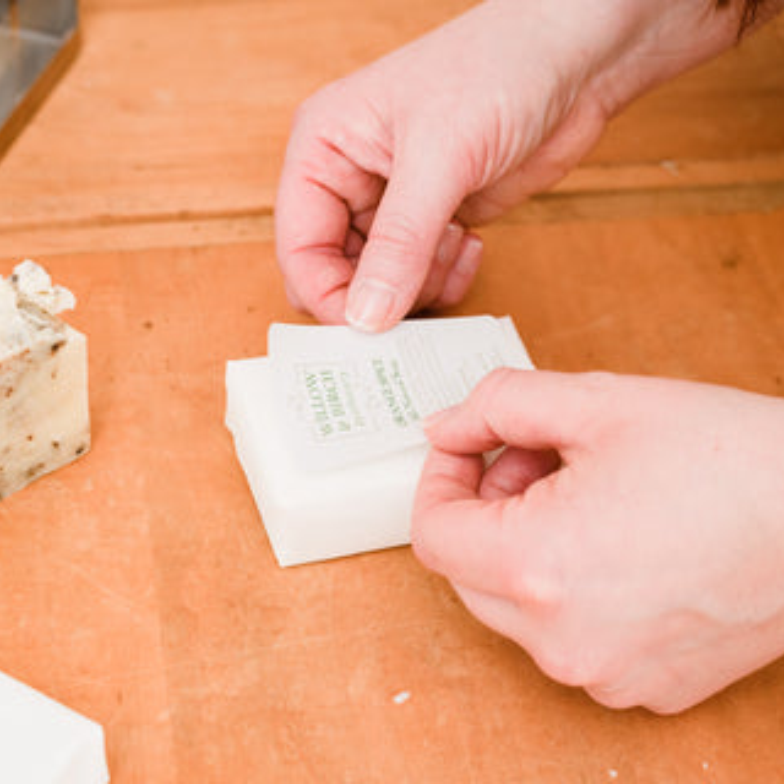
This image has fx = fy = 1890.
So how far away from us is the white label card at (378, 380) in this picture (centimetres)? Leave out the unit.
50.5
